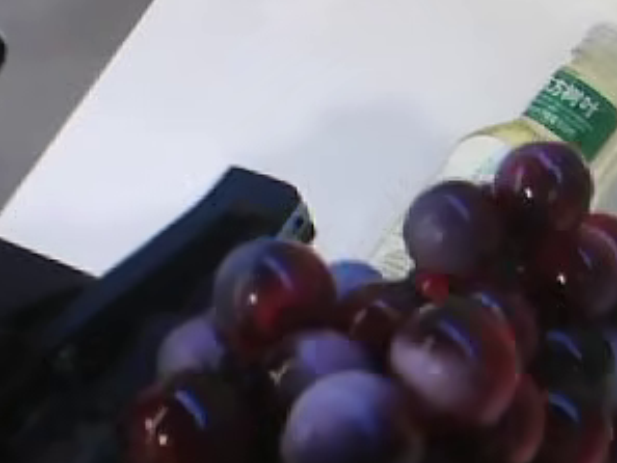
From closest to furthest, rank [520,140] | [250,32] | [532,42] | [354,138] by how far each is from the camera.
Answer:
[520,140], [532,42], [354,138], [250,32]

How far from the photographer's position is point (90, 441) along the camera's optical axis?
0.367 feet

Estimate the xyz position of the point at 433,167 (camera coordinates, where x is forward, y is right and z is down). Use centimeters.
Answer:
(56.7, 7.0, -3.6)

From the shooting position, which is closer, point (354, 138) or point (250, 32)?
point (354, 138)

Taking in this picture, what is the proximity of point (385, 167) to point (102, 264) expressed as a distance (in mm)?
227

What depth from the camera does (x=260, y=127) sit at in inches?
26.20

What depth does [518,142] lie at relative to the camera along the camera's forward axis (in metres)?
0.467

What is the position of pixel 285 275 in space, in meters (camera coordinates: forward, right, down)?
(0.142, -0.003, 0.006)

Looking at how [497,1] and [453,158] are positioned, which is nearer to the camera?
[453,158]

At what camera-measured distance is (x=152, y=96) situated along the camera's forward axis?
0.747m

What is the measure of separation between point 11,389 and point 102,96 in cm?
60.9

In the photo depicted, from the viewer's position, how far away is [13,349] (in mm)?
199

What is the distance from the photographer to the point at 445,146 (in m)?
0.567

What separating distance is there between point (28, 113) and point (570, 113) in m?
0.872

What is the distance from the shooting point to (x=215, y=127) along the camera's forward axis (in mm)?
692

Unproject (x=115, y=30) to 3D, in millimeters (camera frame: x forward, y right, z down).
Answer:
(1197, -221, -232)

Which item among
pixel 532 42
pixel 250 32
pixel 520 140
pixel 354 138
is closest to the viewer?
pixel 520 140

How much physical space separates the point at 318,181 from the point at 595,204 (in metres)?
0.182

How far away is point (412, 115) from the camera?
59.1 centimetres

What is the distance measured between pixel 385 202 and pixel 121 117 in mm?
264

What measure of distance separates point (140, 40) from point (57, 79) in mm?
452

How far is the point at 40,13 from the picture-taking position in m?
1.139
